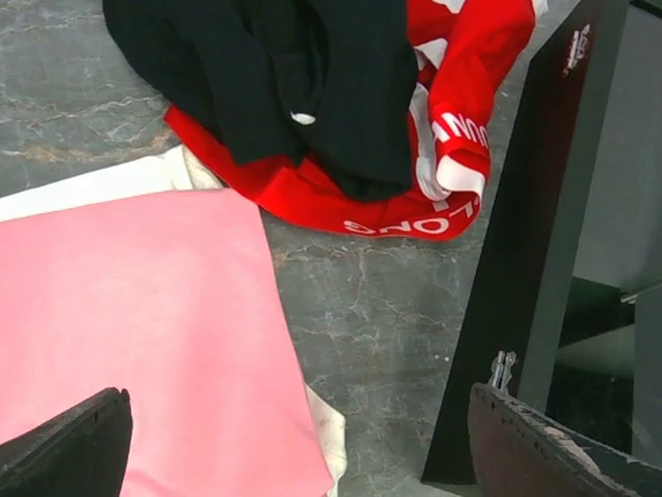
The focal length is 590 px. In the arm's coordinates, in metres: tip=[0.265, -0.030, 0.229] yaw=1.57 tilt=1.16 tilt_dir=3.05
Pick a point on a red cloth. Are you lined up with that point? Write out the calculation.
Red cloth: at (469, 34)
Where the gripper would land if lowered straight down: (238, 447)
Offset right in the picture ≈ 0.139 m
Offset up in the picture ≈ 0.259 m
Picture right, in the arm's axes = (cos(yaw), sin(yaw)) = (cos(1.57), sin(1.57)) = (0.001, 1.000)
Picture up, in the arm's axes = (-sin(yaw), cos(yaw)) = (-1.000, 0.001)
Move = offset right * picture right + offset up * picture up = 0.139 * (0.001, 1.000) + 0.259 * (-1.000, 0.001) = (-0.259, 0.139) m
Target = tip + move = (0.265, -0.030) + (-0.259, 0.139) = (0.006, 0.109) m
Distance to move = sqrt((-0.259)^2 + 0.139^2) = 0.294 m
Lined up (within 0.02 m)? 0.294 >= 0.02, so no
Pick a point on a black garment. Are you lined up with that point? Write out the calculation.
Black garment: at (254, 61)
Where the gripper would land if lowered straight down: (238, 447)
Offset right in the picture ≈ 0.002 m
Offset up in the picture ≈ 0.227 m
Picture right, in the arm's axes = (cos(yaw), sin(yaw)) = (cos(1.57), sin(1.57)) = (0.001, 1.000)
Picture up, in the arm's axes = (-sin(yaw), cos(yaw)) = (-1.000, 0.001)
Move = offset right * picture right + offset up * picture up = 0.002 * (0.001, 1.000) + 0.227 * (-1.000, 0.001) = (-0.227, 0.002) m
Target = tip + move = (0.265, -0.030) + (-0.227, 0.002) = (0.038, -0.028) m
Distance to move = sqrt((-0.227)^2 + 0.002^2) = 0.227 m
Lined up (within 0.02 m)? 0.227 >= 0.02, so no
